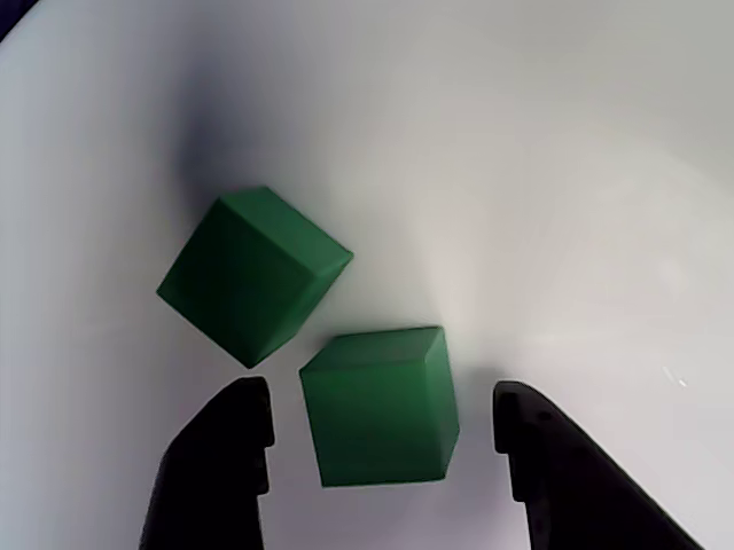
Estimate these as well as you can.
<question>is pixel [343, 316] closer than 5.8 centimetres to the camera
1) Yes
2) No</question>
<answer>2)</answer>
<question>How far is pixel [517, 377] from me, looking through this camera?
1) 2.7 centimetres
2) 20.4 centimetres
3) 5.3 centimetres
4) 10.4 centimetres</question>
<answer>4)</answer>
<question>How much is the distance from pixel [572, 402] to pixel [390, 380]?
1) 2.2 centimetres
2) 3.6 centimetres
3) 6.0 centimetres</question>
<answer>2)</answer>
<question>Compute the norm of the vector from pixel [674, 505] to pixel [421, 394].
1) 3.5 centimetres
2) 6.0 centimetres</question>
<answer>2)</answer>
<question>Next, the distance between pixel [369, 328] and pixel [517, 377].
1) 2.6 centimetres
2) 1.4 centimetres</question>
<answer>1)</answer>
